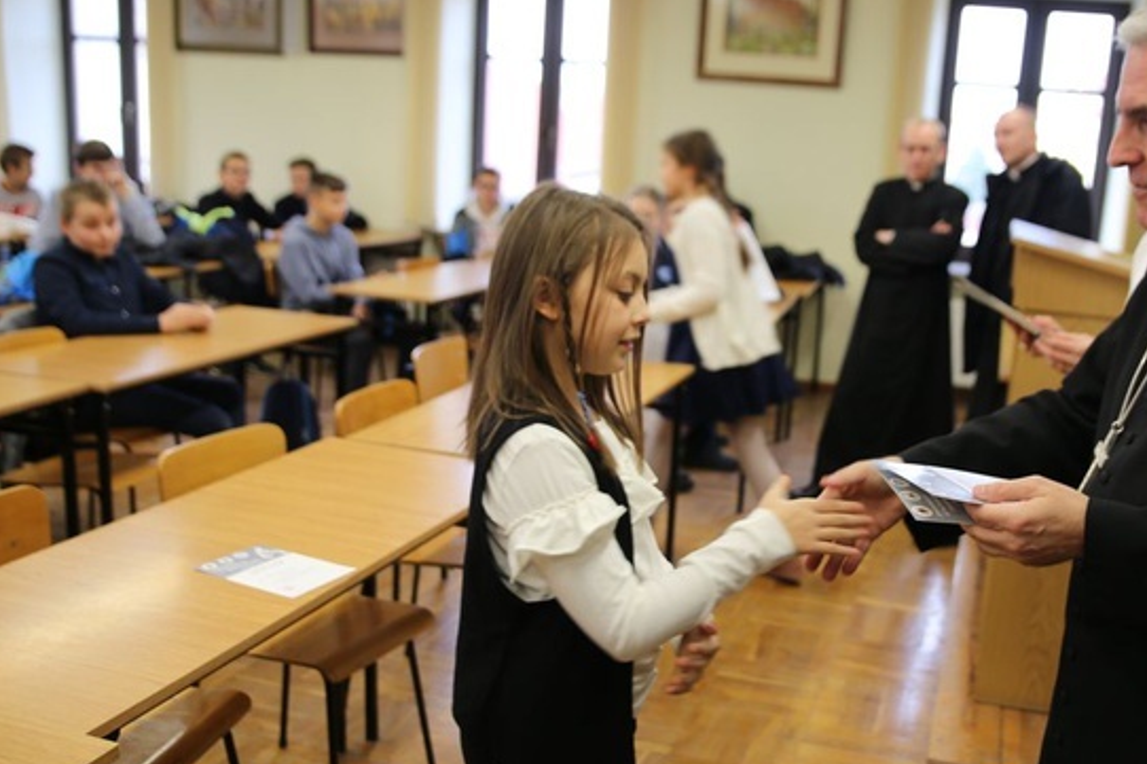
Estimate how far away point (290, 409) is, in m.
4.082
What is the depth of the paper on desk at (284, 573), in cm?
218.0
